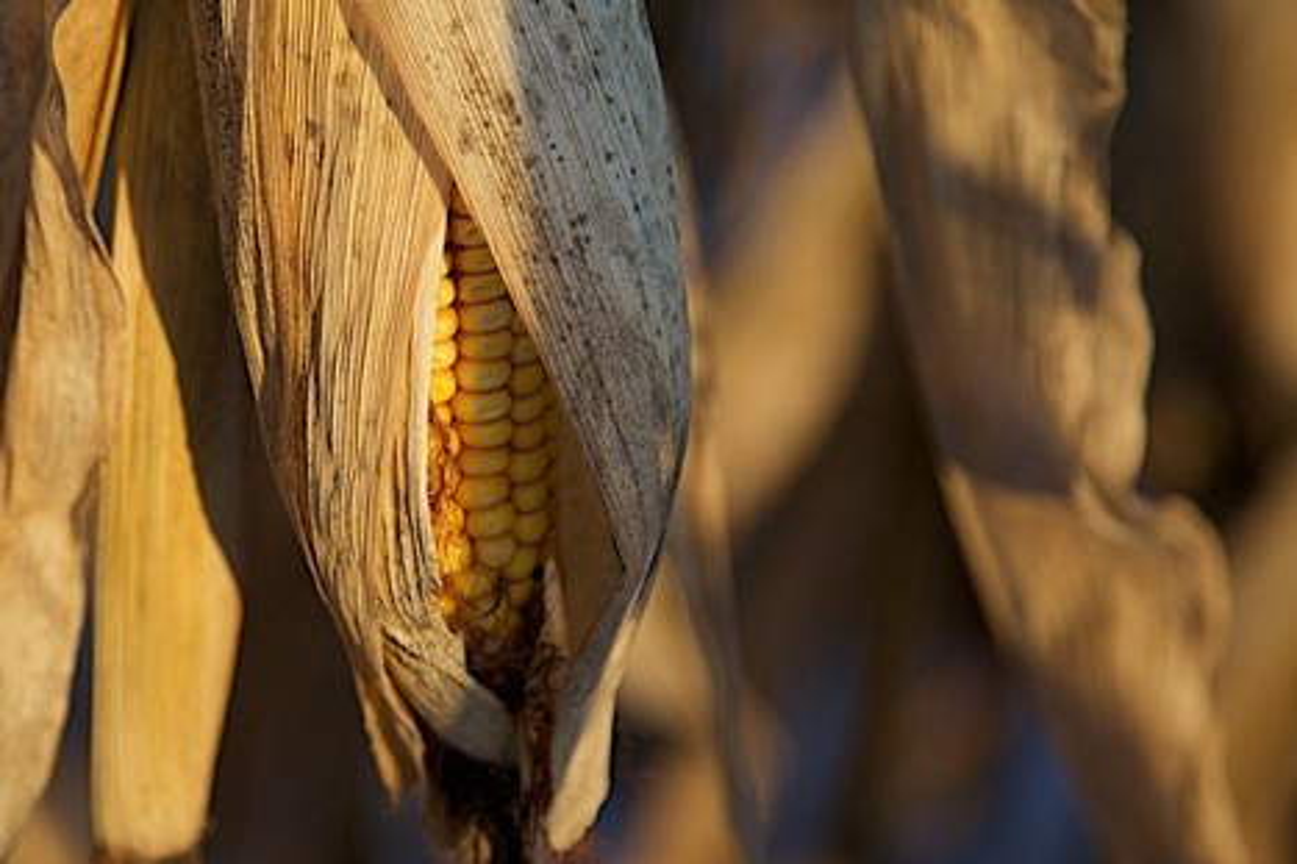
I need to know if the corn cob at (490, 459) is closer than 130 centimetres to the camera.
yes

